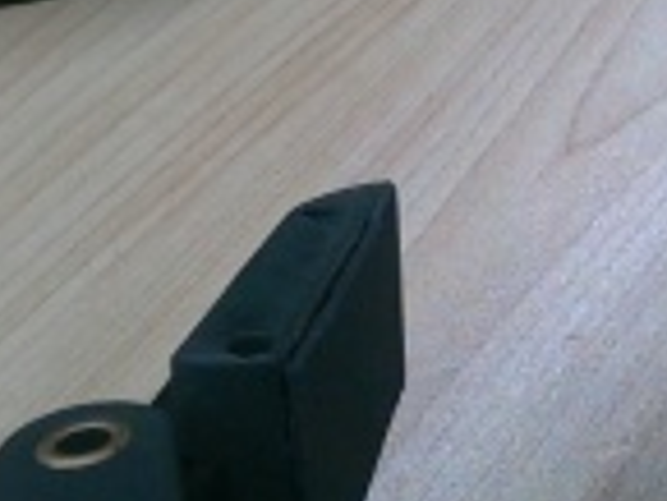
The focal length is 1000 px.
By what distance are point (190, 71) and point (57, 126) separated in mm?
26

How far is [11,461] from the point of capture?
7.1cm

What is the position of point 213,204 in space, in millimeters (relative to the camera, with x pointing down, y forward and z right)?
(-8, 173, -19)

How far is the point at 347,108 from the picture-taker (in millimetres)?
176

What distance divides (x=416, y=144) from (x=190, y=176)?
0.039 metres

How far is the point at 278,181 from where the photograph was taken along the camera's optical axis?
17.1 cm

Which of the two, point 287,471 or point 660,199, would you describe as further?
point 660,199

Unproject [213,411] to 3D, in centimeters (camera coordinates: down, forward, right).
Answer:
(1.1, 7.4, -0.8)

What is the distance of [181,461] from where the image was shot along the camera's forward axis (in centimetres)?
7.6

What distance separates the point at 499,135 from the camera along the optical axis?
162 mm

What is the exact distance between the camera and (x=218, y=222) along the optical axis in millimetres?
170

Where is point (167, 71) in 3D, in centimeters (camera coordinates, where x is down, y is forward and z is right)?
(-3.3, 19.5, -2.9)

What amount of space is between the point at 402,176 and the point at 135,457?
0.099m

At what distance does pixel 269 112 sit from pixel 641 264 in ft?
0.240

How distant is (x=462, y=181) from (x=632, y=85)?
33 mm

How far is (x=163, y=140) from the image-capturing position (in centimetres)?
18.5

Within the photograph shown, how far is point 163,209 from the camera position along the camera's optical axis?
176mm

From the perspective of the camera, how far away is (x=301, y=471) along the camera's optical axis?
0.246 feet

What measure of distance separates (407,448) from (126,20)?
0.111 m
